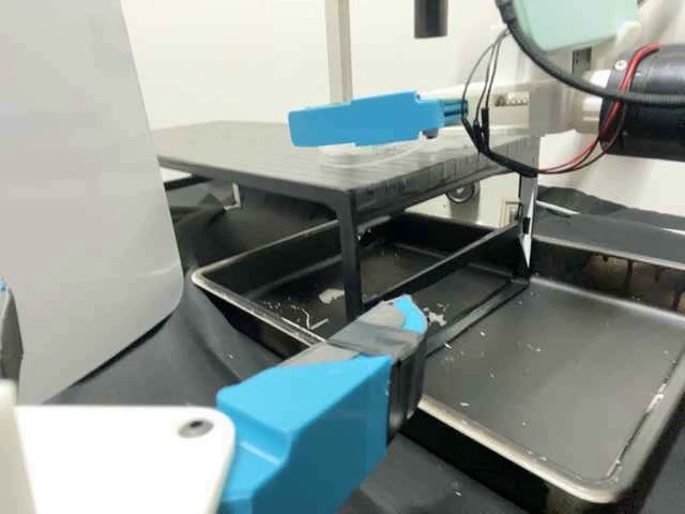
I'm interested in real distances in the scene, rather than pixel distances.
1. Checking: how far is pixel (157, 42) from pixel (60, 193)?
76.2 centimetres
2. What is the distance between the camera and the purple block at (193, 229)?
I can't see the purple block here.
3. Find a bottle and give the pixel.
I don't see the bottle anywhere in the frame.
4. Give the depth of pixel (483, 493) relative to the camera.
24.7 centimetres
